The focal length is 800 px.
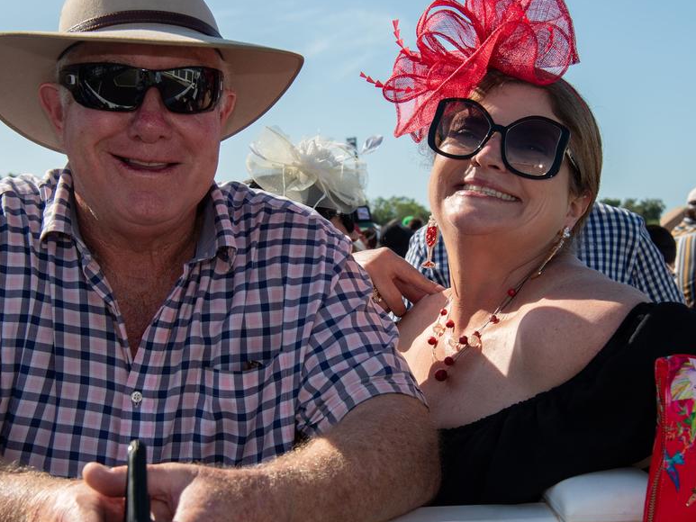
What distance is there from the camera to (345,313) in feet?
6.40

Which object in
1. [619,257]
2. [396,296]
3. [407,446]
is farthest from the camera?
[619,257]

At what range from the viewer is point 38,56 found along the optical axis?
7.49 feet

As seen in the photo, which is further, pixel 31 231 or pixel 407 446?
pixel 31 231

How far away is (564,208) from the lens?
2.18 m

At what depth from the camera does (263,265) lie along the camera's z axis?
2.04m

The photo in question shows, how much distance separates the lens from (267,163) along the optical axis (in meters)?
3.90

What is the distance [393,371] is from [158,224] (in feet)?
2.27

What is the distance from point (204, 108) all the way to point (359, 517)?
111cm

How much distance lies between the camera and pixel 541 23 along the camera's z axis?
6.83 feet

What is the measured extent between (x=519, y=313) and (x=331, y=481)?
31.1 inches

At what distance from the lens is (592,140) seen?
7.23 ft

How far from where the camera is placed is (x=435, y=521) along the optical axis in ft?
4.67

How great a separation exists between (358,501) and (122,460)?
2.27ft

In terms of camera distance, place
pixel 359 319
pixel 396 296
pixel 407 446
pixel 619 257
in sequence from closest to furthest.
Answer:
1. pixel 407 446
2. pixel 359 319
3. pixel 396 296
4. pixel 619 257

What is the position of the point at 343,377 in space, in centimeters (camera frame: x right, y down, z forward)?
(-1, 27, 183)

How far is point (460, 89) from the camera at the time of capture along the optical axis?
7.08ft

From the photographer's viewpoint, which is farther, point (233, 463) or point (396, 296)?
point (396, 296)

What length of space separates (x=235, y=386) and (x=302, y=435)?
0.65 ft

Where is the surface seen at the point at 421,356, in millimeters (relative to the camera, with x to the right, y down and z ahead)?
(213, 276, 2294)

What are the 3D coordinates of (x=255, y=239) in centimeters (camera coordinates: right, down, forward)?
(-24, -5, 209)

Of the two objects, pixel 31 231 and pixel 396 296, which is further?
pixel 396 296

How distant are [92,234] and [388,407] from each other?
2.98 feet
